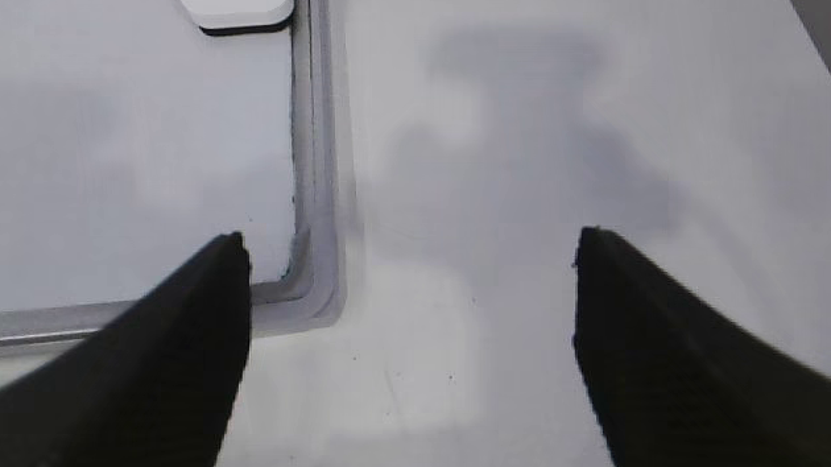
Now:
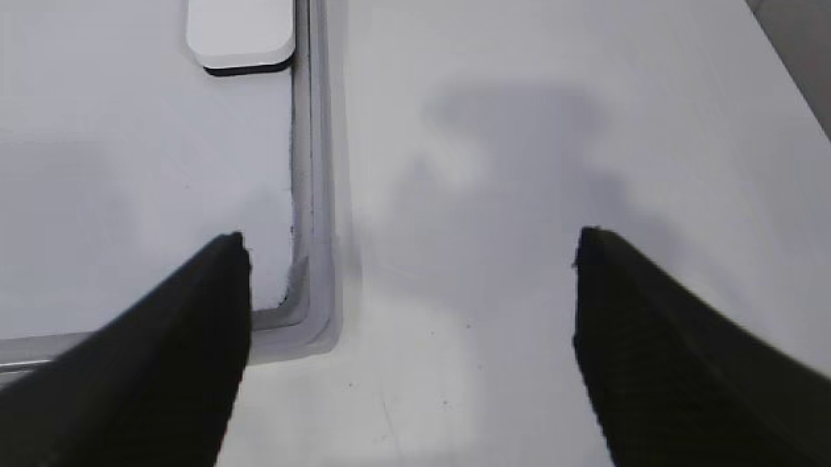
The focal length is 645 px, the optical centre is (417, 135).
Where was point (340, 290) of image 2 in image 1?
[344, 262]
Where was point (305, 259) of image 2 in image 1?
[307, 231]
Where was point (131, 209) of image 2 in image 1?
[127, 176]
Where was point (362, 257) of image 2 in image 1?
[365, 228]
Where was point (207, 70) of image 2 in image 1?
[203, 30]
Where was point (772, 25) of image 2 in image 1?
out of view
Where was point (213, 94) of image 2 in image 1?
[209, 53]
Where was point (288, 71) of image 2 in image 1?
[287, 31]
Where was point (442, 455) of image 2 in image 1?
[447, 429]
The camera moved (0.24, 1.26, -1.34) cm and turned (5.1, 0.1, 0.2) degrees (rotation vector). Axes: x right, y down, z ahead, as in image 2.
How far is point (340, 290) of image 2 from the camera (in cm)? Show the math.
In image 1: (344, 262)
Lens distortion: small
Corrected for the turn = (344, 262) rotated by (-5.1, -0.1, -0.2) degrees = (342, 323)
Disparity in y = 323 - 290 = 33 px
Pixels from centre = 323 - 135 = 188 px
Depth = (focal length * move down - pixels from centre * move ahead) / disparity = (645 * 1.26 - 188 * (-1.34)) / 33 = (812.7 - (-251.92)) / 33 = 1064.62 / 33 = 32.3 cm
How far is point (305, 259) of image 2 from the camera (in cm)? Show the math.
In image 1: (307, 231)
Lens distortion: small
Corrected for the turn = (307, 231) rotated by (-5.1, -0.1, -0.2) degrees = (304, 291)
Disparity in y = 291 - 259 = 32 px
Pixels from centre = 291 - 135 = 156 px
Depth = (focal length * move down - pixels from centre * move ahead) / disparity = (645 * 1.26 - 156 * (-1.34)) / 32 = (812.7 - (-209.04)) / 32 = 1021.74 / 32 = 31.9 cm
